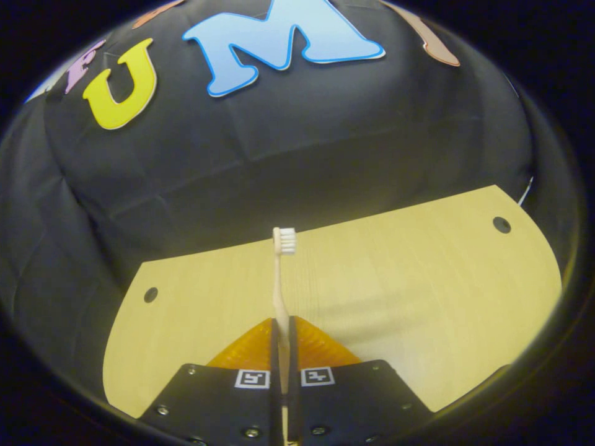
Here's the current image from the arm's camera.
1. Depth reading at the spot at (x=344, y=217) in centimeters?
About 44.0cm
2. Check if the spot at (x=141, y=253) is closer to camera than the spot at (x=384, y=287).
Nope
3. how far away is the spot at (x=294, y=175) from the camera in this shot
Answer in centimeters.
About 41.3cm
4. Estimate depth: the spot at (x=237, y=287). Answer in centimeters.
About 29.8cm
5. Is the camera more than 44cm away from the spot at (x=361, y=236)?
Nope
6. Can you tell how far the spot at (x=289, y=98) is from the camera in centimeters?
About 33.1cm
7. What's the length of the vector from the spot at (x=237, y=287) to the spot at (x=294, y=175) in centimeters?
About 26.9cm
